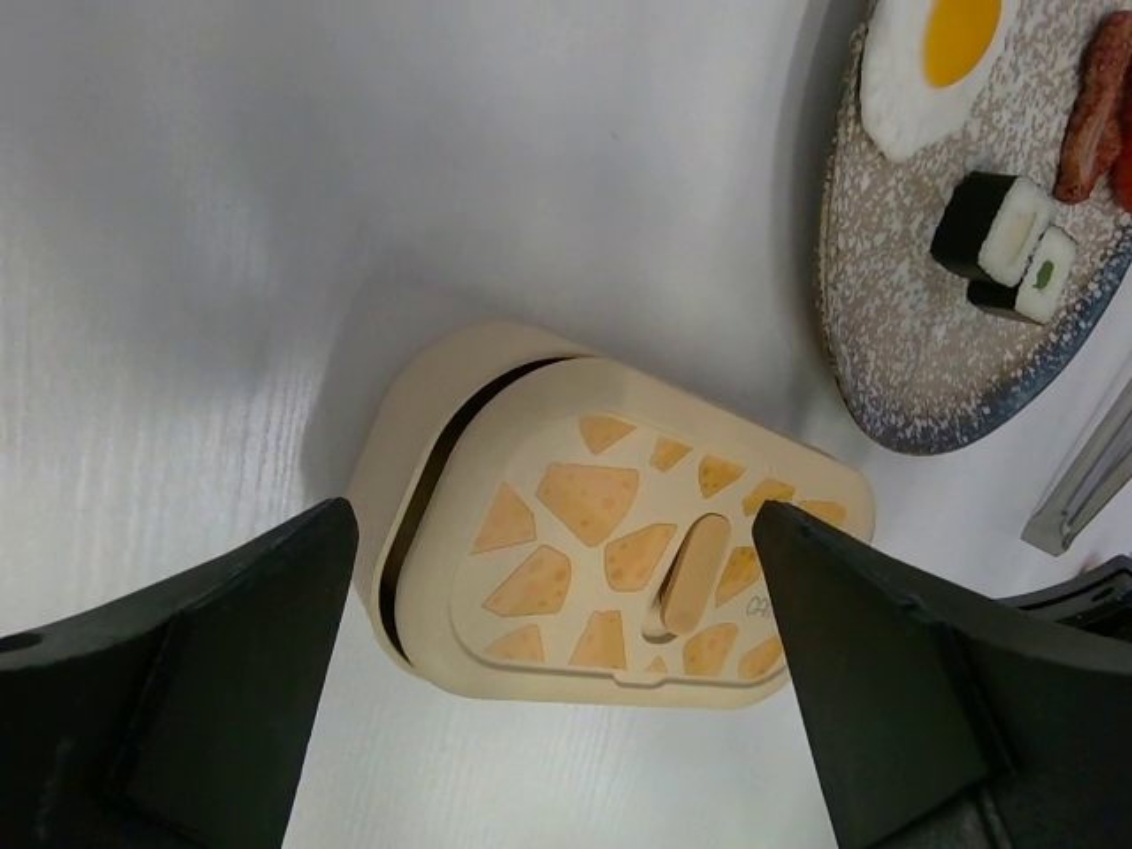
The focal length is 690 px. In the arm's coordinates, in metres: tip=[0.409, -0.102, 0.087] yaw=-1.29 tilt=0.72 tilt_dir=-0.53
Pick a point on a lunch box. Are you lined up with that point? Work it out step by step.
Lunch box: at (556, 504)
Spot straight below the gripper: (504, 474)
Error right in the picture ≈ 0.014 m
Error up in the picture ≈ -0.012 m
Picture right, in the arm's axes = (cos(yaw), sin(yaw)) = (cos(-1.29), sin(-1.29)) = (0.277, -0.961)
Picture up, in the arm's axes = (-sin(yaw), cos(yaw)) = (0.961, 0.277)
Move = error right × picture right + error up × picture up = 0.014 × (0.277, -0.961) + (-0.012) × (0.961, 0.277) = (-0.008, -0.017) m
Goal = tip + move = (0.409, -0.102) + (-0.008, -0.017) = (0.401, -0.119) m
Distance to move = √((-0.008)² + (-0.017)²) = 0.019 m
Lined up (within 0.02 m)? 0.019 < 0.02, so yes
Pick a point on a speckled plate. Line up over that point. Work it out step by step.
Speckled plate: at (933, 372)
Spot straight below the gripper: (504, 474)
Error right in the picture ≈ 0.253 m
Error up in the picture ≈ -0.024 m (measured parallel to the ground, though from here the point appears above the landing spot)
Picture right, in the arm's axes = (cos(yaw), sin(yaw)) = (cos(-1.29), sin(-1.29)) = (0.277, -0.961)
Picture up, in the arm's axes = (-sin(yaw), cos(yaw)) = (0.961, 0.277)
Move = error right × picture right + error up × picture up = 0.253 × (0.277, -0.961) + (-0.024) × (0.961, 0.277) = (0.047, -0.250) m
Goal = tip + move = (0.409, -0.102) + (0.047, -0.250) = (0.456, -0.352) m
Distance to move = √(0.047² + (-0.250)²) = 0.254 m
Lined up already (within 0.02 m)? 0.254 ≥ 0.02, so no
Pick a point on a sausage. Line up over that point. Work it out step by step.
Sausage: at (1090, 149)
Spot straight below the gripper: (504, 474)
Error right in the picture ≈ 0.324 m
Error up in the picture ≈ 0.077 m
Picture right, in the arm's axes = (cos(yaw), sin(yaw)) = (cos(-1.29), sin(-1.29)) = (0.277, -0.961)
Picture up, in the arm's axes = (-sin(yaw), cos(yaw)) = (0.961, 0.277)
Move = error right × picture right + error up × picture up = 0.324 × (0.277, -0.961) + 0.077 × (0.961, 0.277) = (0.164, -0.290) m
Goal = tip + move = (0.409, -0.102) + (0.164, -0.290) = (0.573, -0.392) m
Distance to move = √(0.164² + (-0.290)²) = 0.333 m
Lined up already (within 0.02 m)? 0.333 ≥ 0.02, so no
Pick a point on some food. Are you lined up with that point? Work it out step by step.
Food: at (1032, 301)
Spot straight below the gripper: (504, 474)
Error right in the picture ≈ 0.279 m
Error up in the picture ≈ 0.012 m
Picture right, in the arm's axes = (cos(yaw), sin(yaw)) = (cos(-1.29), sin(-1.29)) = (0.277, -0.961)
Picture up, in the arm's axes = (-sin(yaw), cos(yaw)) = (0.961, 0.277)
Move = error right × picture right + error up × picture up = 0.279 × (0.277, -0.961) + 0.012 × (0.961, 0.277) = (0.089, -0.265) m
Goal = tip + move = (0.409, -0.102) + (0.089, -0.265) = (0.498, -0.367) m
Distance to move = √(0.089² + (-0.265)²) = 0.280 m
Lined up (within 0.02 m)? 0.280 ≥ 0.02, so no
